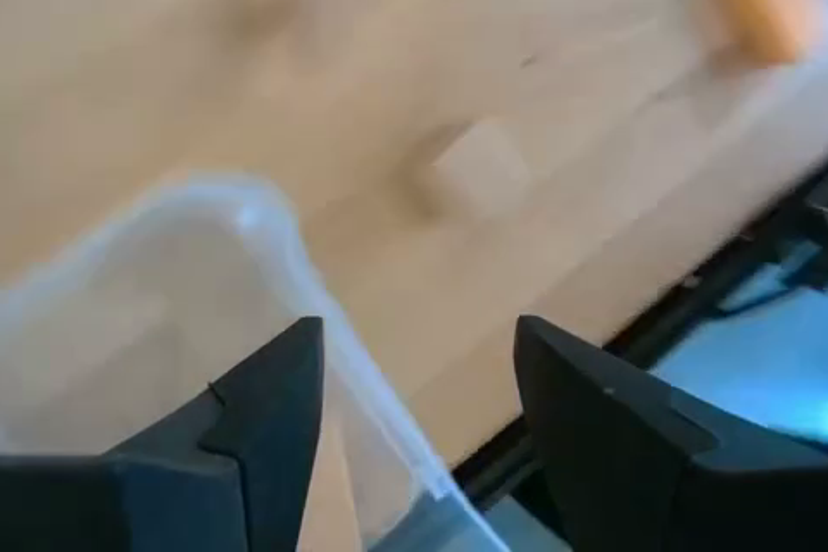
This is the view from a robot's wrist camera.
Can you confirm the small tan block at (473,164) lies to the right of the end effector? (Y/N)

Y.

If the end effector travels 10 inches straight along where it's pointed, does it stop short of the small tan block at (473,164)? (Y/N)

N.

